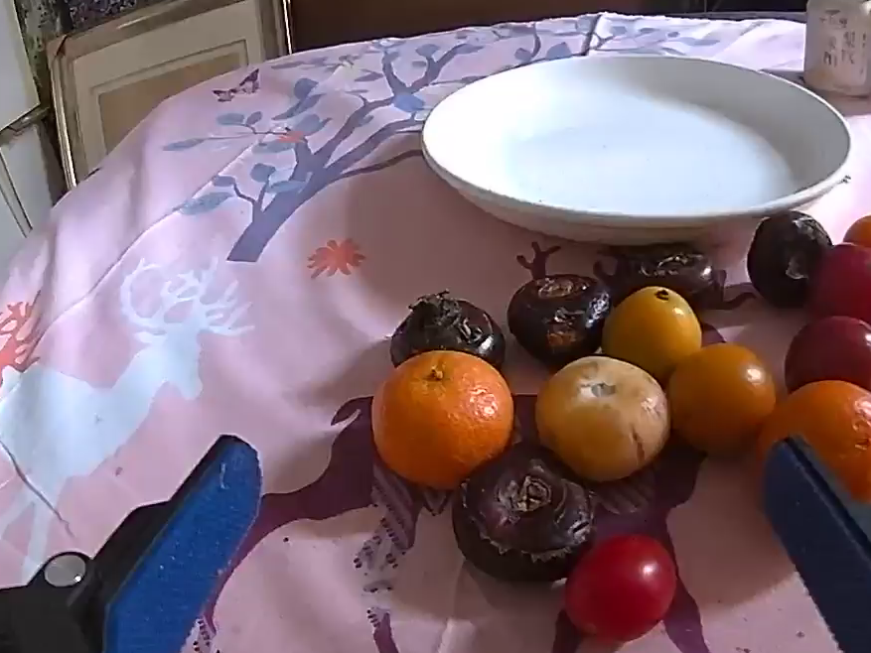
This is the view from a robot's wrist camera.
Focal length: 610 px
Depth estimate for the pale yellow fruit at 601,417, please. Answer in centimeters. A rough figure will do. 18 cm.
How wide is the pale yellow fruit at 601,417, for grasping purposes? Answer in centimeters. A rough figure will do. 4 cm.
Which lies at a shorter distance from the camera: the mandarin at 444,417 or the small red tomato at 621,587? The small red tomato.
